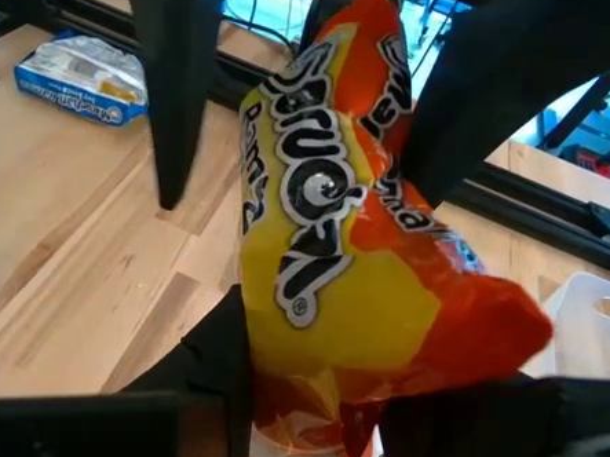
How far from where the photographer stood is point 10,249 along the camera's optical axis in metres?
0.314

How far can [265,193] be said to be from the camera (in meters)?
0.087

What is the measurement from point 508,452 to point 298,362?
0.029 meters

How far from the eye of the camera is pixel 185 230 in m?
0.373

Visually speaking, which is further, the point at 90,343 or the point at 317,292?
the point at 90,343

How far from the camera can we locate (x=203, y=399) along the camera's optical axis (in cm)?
4.6

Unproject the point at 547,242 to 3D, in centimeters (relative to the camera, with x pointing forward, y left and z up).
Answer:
(50.3, -26.0, -1.6)

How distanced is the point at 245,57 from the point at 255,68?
0.044m

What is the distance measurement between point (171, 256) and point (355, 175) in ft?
0.970

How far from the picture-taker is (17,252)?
0.314m

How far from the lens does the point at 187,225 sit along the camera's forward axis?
1.240 feet

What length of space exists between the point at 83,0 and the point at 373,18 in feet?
1.821

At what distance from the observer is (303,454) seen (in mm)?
77

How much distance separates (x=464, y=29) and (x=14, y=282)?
321 mm

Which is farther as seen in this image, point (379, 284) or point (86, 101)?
point (86, 101)

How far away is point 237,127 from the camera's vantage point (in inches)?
18.84

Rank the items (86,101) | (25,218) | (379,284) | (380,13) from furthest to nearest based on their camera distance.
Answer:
(86,101)
(25,218)
(380,13)
(379,284)

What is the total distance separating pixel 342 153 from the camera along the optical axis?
88mm

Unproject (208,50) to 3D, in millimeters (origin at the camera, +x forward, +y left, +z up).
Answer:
(109, 24, 44)

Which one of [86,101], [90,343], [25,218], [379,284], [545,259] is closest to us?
[379,284]

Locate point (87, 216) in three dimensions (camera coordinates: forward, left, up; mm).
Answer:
(353, 179, 10)

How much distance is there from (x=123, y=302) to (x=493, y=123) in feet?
0.940
